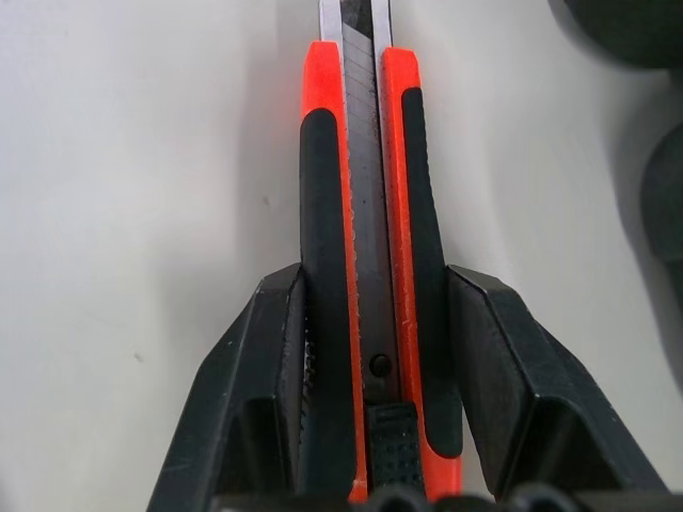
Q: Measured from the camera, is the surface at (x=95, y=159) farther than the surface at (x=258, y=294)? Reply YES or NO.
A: YES
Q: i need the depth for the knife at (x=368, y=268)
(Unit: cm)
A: 9.7
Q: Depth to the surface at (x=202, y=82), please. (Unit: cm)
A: 10.2
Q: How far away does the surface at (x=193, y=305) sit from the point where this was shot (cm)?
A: 9.5
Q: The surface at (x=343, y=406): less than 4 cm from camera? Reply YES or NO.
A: NO
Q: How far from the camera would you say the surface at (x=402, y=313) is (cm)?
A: 9.1
